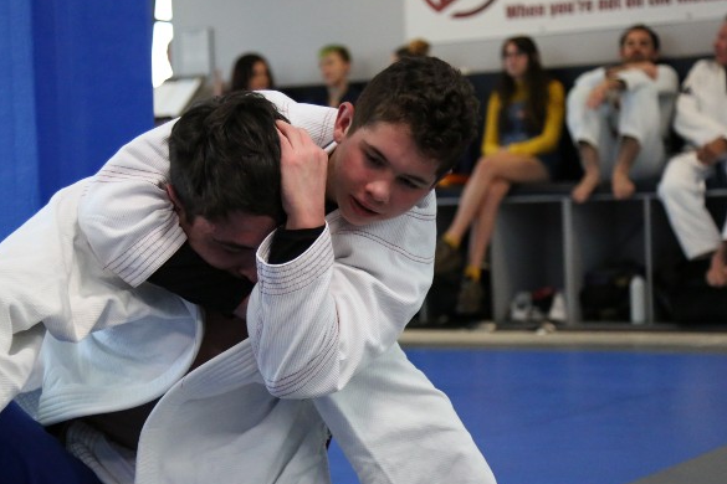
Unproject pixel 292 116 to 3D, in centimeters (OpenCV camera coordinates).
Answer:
(-13, -23, 225)

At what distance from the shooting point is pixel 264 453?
6.73 feet

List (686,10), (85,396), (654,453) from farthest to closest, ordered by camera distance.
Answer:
(686,10) → (654,453) → (85,396)

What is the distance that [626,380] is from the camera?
16.3 ft

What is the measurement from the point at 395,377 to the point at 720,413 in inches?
90.9

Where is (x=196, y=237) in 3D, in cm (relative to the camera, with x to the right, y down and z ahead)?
(-25, -1, 190)

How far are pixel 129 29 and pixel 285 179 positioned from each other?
148 cm

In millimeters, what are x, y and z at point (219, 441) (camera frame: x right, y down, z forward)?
(-238, 329, 2063)

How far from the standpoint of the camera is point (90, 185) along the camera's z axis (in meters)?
2.04

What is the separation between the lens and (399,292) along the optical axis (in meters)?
1.95

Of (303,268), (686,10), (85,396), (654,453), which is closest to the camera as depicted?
(303,268)

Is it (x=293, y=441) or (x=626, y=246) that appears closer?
(x=293, y=441)

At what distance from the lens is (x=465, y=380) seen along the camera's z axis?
5.09 m

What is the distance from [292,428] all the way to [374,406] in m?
0.16

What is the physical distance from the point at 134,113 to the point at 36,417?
115 cm

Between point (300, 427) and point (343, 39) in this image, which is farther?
point (343, 39)

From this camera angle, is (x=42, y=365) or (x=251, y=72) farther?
(x=251, y=72)

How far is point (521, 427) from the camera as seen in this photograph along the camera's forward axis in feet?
12.8

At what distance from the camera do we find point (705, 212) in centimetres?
667

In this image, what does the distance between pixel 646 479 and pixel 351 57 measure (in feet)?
19.6

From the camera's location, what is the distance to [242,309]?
6.54ft

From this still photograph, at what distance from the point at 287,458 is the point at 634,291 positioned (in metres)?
5.17

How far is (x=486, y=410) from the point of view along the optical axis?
4.29 m
